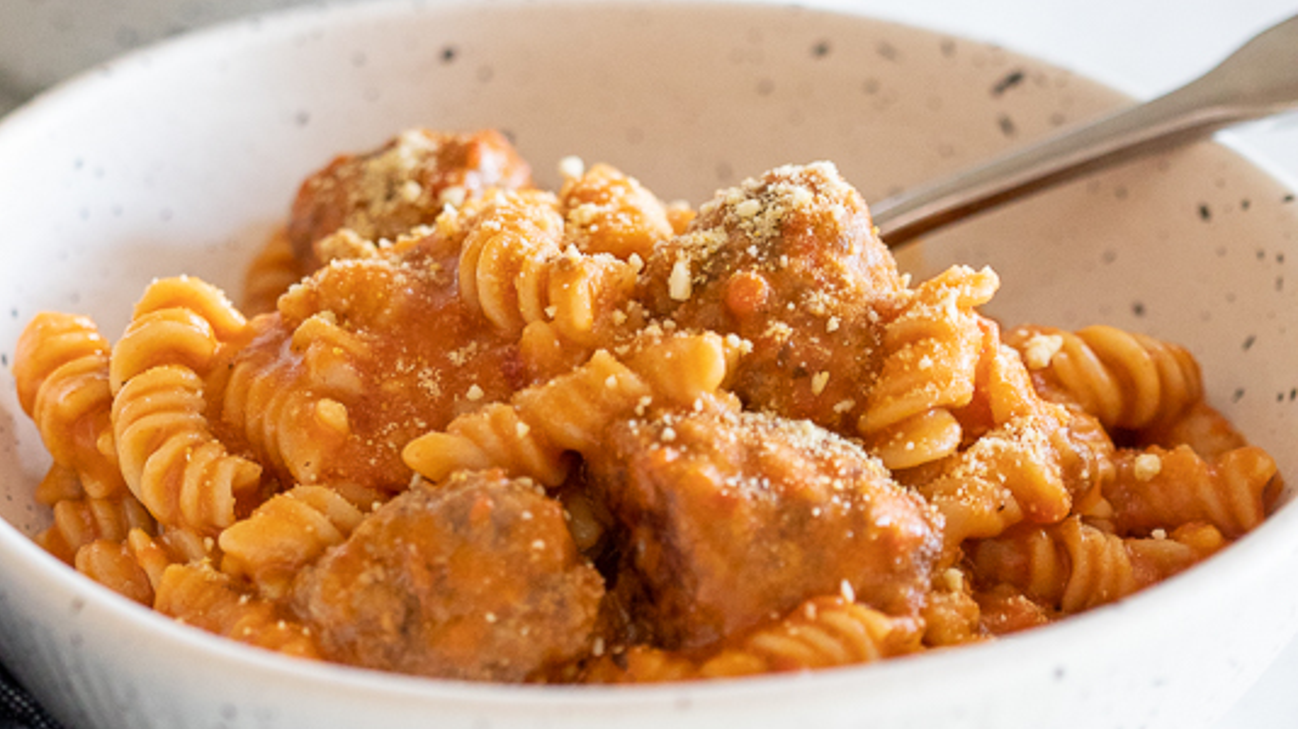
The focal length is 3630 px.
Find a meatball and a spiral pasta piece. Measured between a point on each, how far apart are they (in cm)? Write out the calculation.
Meatball: at (754, 523), depth ≈ 40.0 cm
Spiral pasta piece: at (577, 407), depth ≈ 41.2 cm
Difference across the image ≈ 2.3 cm
Depth difference = 41.2 - 40.0 = 1.2 cm
Distance = sqrt(difference across the image^2 + depth difference^2) = sqrt(2.3^2 + 1.2^2) = 2.6 cm
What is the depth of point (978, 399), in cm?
42.5
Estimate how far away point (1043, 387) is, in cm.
44.0
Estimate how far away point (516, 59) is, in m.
0.50
